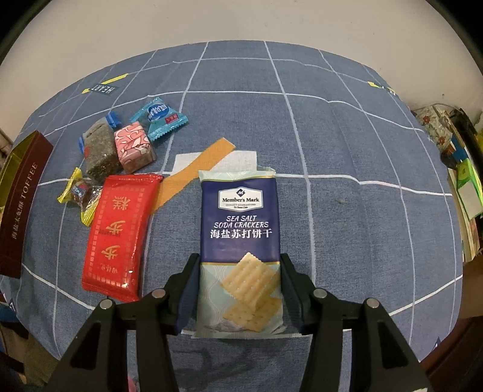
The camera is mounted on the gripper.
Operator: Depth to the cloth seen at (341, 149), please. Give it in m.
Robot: 0.163 meters
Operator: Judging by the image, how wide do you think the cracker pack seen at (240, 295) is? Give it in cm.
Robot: 5.0 centimeters
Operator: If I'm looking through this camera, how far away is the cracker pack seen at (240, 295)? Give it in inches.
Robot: 4.1 inches
